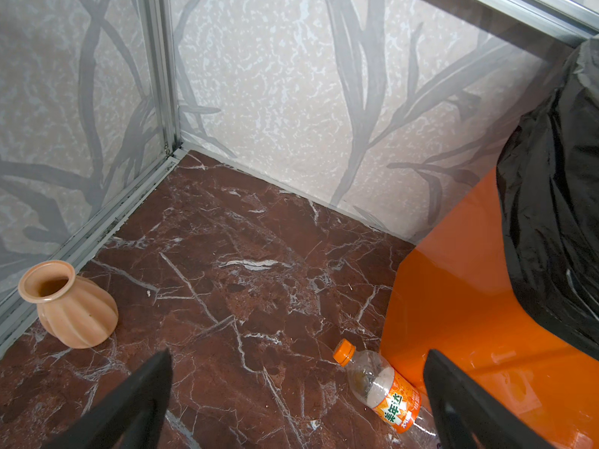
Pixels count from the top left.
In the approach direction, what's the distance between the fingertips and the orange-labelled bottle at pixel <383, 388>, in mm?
138
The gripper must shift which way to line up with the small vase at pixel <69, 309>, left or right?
left
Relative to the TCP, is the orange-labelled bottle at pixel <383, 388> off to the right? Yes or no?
yes
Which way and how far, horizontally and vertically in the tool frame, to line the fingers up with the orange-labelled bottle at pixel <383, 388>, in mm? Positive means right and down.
[112, 233]
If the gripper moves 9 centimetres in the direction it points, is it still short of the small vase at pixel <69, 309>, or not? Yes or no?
yes
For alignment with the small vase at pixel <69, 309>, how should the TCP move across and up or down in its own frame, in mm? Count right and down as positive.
[-217, 93]
